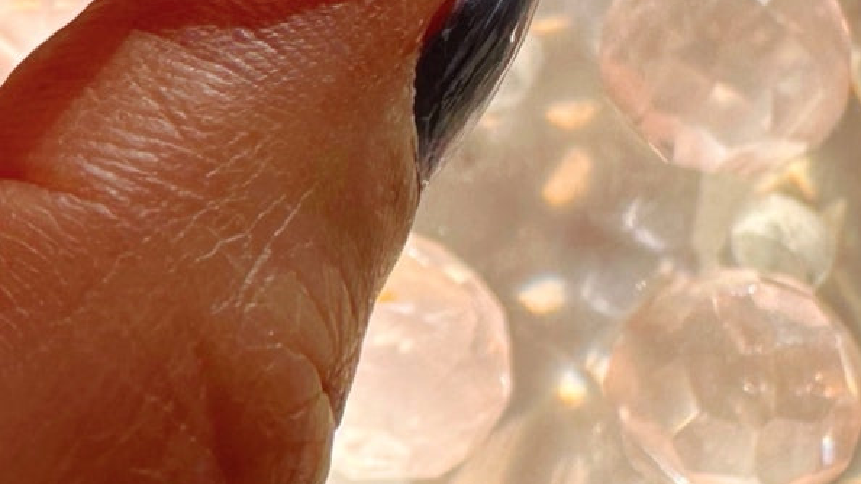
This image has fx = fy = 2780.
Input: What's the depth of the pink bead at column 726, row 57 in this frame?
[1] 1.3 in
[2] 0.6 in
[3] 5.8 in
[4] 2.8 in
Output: [3]
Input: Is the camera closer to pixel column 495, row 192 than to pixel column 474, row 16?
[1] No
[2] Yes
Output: [1]
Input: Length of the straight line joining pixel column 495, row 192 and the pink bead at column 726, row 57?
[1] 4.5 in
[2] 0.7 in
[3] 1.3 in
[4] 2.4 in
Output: [2]
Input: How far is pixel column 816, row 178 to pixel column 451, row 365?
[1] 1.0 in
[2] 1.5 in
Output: [1]
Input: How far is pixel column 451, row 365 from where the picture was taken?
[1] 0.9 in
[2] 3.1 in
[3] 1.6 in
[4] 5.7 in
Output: [4]
